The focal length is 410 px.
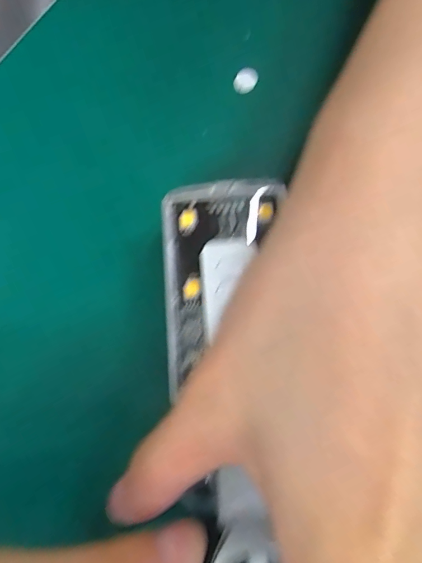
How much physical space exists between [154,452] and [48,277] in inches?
5.42

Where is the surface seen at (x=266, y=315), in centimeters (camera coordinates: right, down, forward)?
(1.3, 0.8, 9.3)

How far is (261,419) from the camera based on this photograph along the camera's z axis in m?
0.091

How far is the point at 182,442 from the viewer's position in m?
0.108

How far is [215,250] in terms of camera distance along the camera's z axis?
13.7 cm

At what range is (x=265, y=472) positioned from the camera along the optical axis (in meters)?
0.091

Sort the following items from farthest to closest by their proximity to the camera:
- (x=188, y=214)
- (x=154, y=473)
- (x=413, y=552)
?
(x=188, y=214)
(x=154, y=473)
(x=413, y=552)

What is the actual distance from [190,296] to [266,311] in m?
0.054

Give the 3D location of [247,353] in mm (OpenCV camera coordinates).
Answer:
(8, 17, 96)

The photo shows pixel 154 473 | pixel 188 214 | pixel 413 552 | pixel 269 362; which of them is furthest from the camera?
pixel 188 214

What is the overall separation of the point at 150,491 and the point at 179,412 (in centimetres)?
2.5

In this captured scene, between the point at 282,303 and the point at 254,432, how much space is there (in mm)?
30

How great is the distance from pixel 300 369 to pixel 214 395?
2.7 cm

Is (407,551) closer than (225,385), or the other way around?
(407,551)

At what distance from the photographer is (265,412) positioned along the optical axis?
0.297ft

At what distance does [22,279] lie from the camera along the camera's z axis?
21.9 centimetres

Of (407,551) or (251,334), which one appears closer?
(407,551)

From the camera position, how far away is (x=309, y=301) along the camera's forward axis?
0.087 metres

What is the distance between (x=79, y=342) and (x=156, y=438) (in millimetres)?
101

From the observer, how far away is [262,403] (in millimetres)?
91

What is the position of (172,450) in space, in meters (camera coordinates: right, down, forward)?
(-0.010, 0.045, 0.110)

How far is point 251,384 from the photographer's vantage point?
94mm

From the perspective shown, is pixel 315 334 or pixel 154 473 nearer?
pixel 315 334
